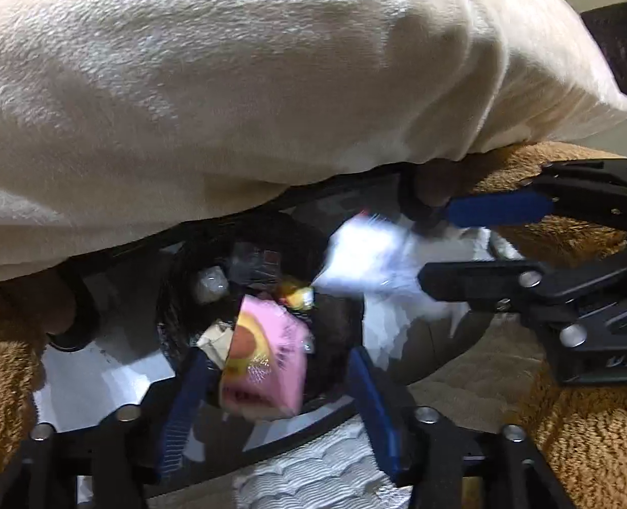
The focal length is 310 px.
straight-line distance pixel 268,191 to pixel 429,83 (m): 0.113
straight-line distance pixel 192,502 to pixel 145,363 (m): 0.235
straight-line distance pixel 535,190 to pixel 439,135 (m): 0.095
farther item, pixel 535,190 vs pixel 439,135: pixel 439,135
